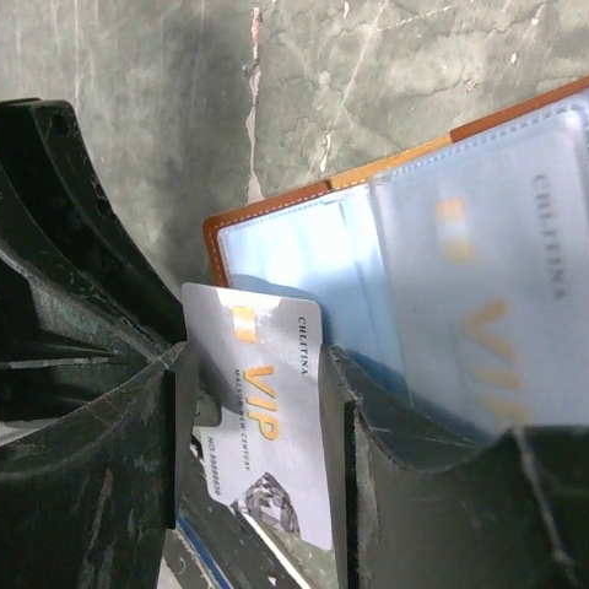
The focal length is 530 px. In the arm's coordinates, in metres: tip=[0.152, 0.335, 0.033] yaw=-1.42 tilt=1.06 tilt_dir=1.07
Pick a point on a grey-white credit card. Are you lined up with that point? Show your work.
Grey-white credit card: pixel (255, 331)
Where the gripper would land if it went straight down: (296, 347)
Gap right in the picture ≈ -0.017 m
Gap up in the picture ≈ 0.001 m
Picture right, in the arm's axes = (cos(yaw), sin(yaw)) = (cos(-1.42), sin(-1.42)) = (0.150, -0.989)
Picture up, in the arm's axes = (-sin(yaw), cos(yaw)) = (0.989, 0.150)
Move = gap right × picture right + gap up × picture up = -0.017 × (0.150, -0.989) + 0.001 × (0.989, 0.150) = (-0.002, 0.017) m
New position = tip + move = (0.152, 0.335) + (-0.002, 0.017) = (0.150, 0.352) m
Distance to move = √((-0.002)² + 0.017²) = 0.017 m
Lined up (within 0.02 m)? 0.017 < 0.02, so yes
